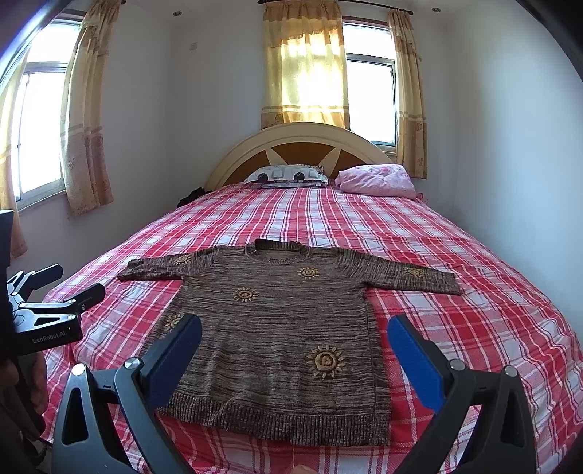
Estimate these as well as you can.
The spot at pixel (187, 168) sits 204.1 cm from the camera.
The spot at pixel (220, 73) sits 160.5 cm from the camera.
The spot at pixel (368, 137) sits 184.3 cm from the camera.
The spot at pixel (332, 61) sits 146.2 cm from the camera.
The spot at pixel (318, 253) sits 62.4 cm from the camera.
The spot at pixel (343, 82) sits 153.7 cm from the camera.
